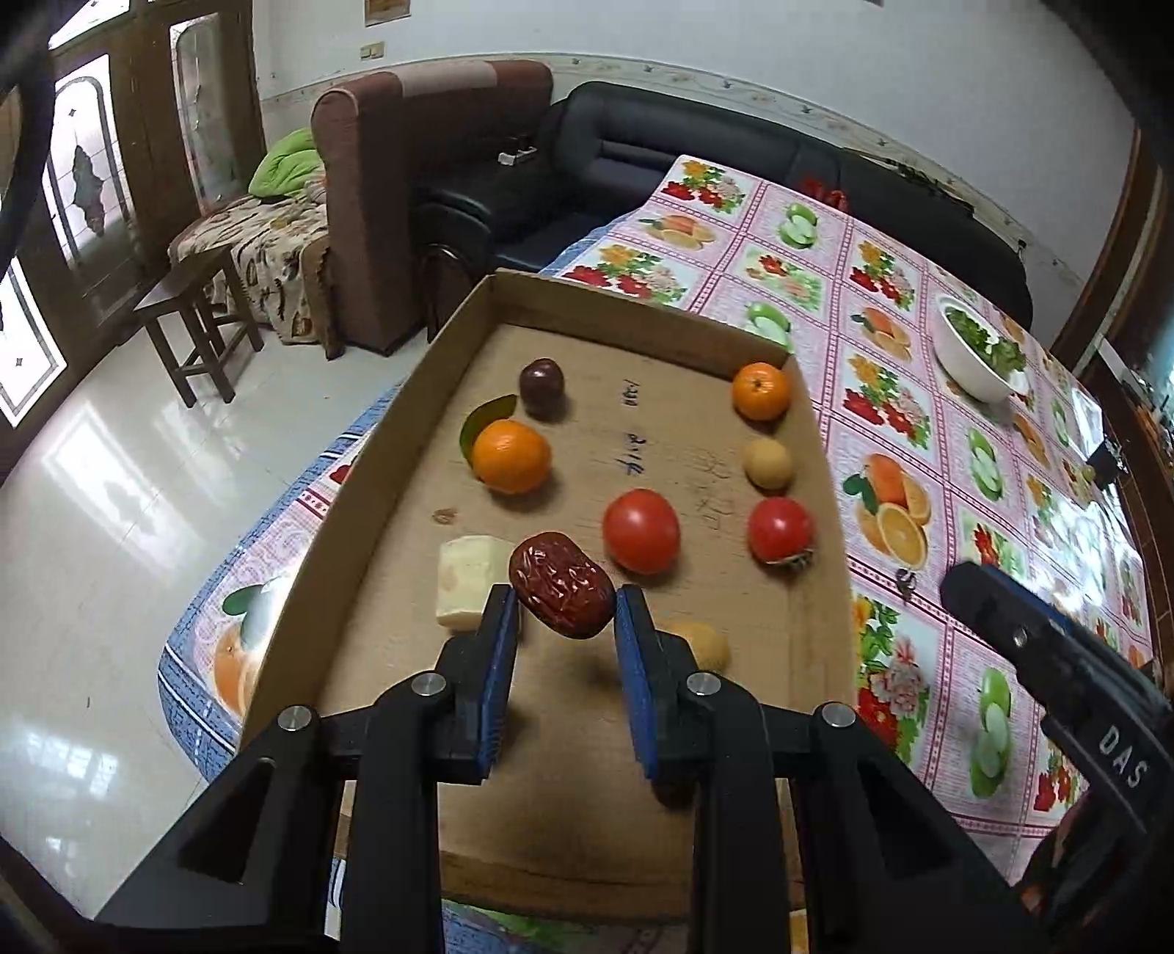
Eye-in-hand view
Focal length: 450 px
Query: Suppose the picture is mirrored left-to-right. Is the leaf then to the right or left of the small yellowish fruit seen at (767, 463)?
Result: right
Query: Sweeping your eyes right to left across the picture, which one do you see second, the small yellowish fruit seen at (767, 463) or the pale peeled chunk?
Result: the pale peeled chunk
Query: Sorting objects by depth in ascending order, with depth measured from the camera, which comes last, the pale peeled chunk or the smaller orange seen at (761, 391)?
Result: the smaller orange
Query: Someone named the side of the dark plum-like fruit seen at (541, 384) that the smaller orange seen at (761, 391) is on and got it right. Which side did they name, left or right?
Result: right
Query: With one ping from a sonar on the camera, would it pick up the echo off the pale peeled chunk before the one off the dark plum-like fruit seen at (541, 384)?
Result: yes
